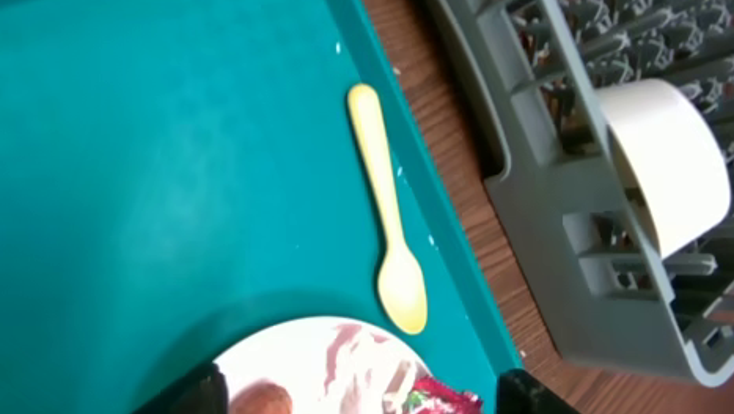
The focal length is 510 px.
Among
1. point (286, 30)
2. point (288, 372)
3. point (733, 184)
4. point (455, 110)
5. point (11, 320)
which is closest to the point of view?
point (11, 320)

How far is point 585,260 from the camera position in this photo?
0.33 meters

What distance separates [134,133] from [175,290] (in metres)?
0.09

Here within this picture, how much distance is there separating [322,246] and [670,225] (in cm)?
19.7

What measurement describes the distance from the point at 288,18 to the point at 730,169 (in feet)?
1.33

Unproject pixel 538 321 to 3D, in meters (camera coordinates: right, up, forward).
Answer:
(0.130, -0.087, 0.387)

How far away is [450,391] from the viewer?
300mm

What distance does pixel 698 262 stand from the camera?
0.33 m

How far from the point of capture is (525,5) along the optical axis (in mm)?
293

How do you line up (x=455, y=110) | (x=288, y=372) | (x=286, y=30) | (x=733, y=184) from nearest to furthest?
(x=288, y=372) → (x=286, y=30) → (x=455, y=110) → (x=733, y=184)

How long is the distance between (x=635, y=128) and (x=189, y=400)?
275 mm

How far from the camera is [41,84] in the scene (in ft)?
0.83

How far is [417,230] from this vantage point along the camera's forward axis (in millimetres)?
342

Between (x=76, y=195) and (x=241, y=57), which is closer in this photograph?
(x=76, y=195)

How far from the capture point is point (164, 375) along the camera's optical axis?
0.27 meters

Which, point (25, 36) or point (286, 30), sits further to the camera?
point (286, 30)

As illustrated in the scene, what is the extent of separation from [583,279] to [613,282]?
18mm

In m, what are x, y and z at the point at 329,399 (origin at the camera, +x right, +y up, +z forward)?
(-0.022, -0.111, 0.296)

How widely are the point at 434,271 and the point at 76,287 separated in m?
0.21

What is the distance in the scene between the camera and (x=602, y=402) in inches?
16.15

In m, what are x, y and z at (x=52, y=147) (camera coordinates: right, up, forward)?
(-0.157, 0.030, 0.253)

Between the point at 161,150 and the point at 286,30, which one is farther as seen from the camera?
the point at 286,30

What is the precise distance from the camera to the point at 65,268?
0.25 metres
